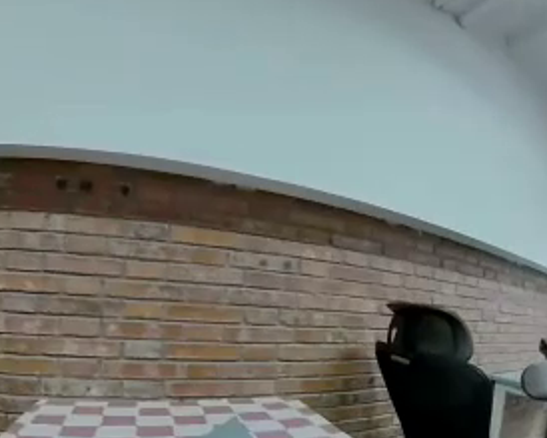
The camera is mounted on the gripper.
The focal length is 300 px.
Straight-line distance, the spot at pixel (x=494, y=279) to the spot at pixel (x=372, y=187)? Use centimetres. Reply in plain English.
Roughly 104.4 centimetres.
Along the viewing direction, how far away is the spot at pixel (x=372, y=187)? Use centimetres. Reply in plain English.
Around 105.2 centimetres.
How far do you reckon the spot at pixel (x=142, y=409) is from the spot at pixel (x=476, y=93)? Use centimetres. Reply in plain English.
Around 207.6 centimetres.
How far away does the spot at pixel (x=494, y=279) sit from the point where this was shot? Use centimetres. Reply in plain English.
It's roughly 142.4 centimetres from the lens.
